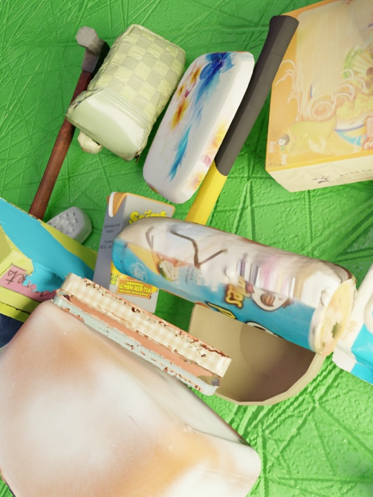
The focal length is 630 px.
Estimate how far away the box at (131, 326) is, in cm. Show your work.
Endpoints: (61, 285), (220, 378)
Real span ≈ 18.0 cm
Span in the image = sqrt((220 - 61)^2 + (378 - 285)^2) = 184 px
Depth = focal length * real span / span in the image = 630 * 18.0 / 184 = 61.6 cm
